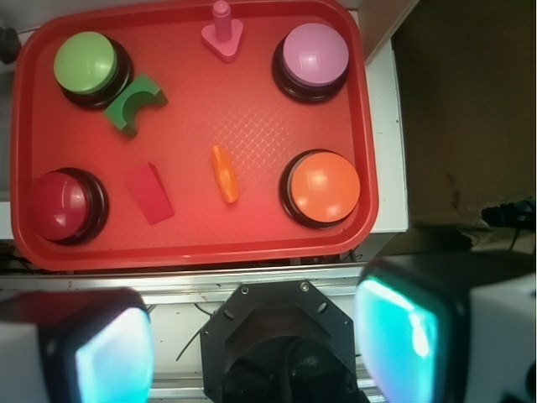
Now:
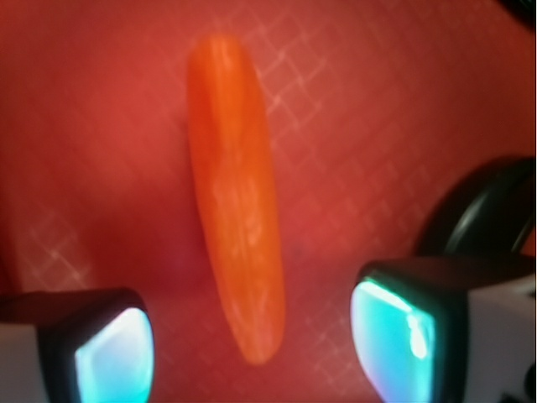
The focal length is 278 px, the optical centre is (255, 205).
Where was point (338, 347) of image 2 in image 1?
[262, 216]
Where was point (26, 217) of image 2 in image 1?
[178, 188]
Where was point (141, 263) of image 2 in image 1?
[206, 196]
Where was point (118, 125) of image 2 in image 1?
[198, 164]
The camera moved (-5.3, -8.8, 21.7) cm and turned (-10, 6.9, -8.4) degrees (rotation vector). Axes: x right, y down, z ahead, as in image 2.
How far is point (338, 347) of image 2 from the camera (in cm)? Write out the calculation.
Match in image 1: (262, 216)
Lens distortion: small
With the camera's turn undone = (262, 216) rotated by (10, -6.9, 8.4) degrees = (230, 166)
Parallax in y = 166 - 347 = -181 px
Pixels from centre = 166 - 205 = -39 px
Depth = (focal length · move down - pixels from centre · move ahead) / parallax = (278 · (-8.8) - (-39) · 21.7) / (-181) = (-2446.4 - (-846.3)) / (-181) = -1600.1 / (-181) = 8.8 cm
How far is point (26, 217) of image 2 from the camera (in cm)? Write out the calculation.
Match in image 1: (178, 188)
Lens distortion: too large to triangulate
Estimated depth ≈ 6.8 cm
